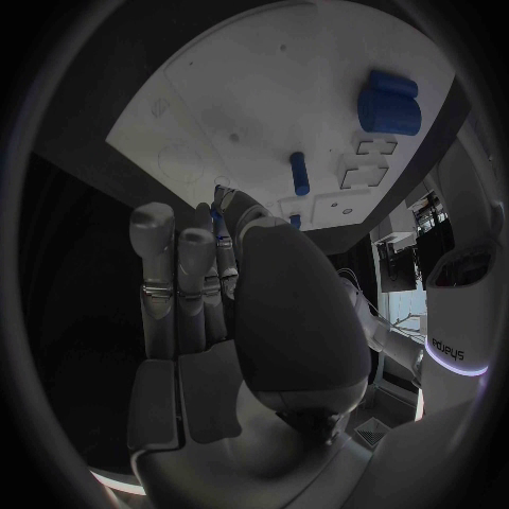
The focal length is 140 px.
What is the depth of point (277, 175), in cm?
17.9
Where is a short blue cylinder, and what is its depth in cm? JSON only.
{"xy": [301, 182], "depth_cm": 13.3}
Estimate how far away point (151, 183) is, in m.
0.18
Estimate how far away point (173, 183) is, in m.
0.19
